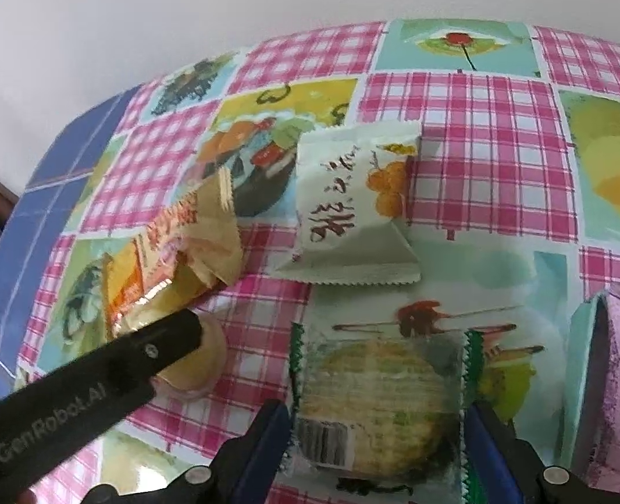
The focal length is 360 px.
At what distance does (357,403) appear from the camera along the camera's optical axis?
0.117 metres

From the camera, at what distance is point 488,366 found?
0.404ft

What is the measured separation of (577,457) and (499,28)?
0.960ft

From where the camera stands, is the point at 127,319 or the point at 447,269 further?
the point at 127,319

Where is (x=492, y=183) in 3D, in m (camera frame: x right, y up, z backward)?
(0.087, 0.036, -0.156)

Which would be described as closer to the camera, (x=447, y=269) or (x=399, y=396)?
(x=399, y=396)

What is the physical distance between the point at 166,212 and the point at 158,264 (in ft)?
0.091

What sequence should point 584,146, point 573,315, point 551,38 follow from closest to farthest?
point 573,315 → point 584,146 → point 551,38

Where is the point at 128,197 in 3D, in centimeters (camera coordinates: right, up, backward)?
(-14.9, 4.9, -26.5)

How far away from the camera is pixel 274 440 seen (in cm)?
9.1

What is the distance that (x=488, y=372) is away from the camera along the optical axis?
122 mm

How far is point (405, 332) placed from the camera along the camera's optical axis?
14.2 centimetres

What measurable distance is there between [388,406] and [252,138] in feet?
0.619

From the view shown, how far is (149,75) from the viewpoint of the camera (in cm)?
39.5

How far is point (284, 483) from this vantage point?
12.8 cm

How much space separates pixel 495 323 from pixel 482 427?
60mm

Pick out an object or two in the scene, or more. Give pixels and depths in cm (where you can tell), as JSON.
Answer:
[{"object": "clear-wrapped round cracker", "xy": [378, 413]}, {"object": "pale tray", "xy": [579, 366], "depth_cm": 8.8}]

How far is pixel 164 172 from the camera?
10.12 inches
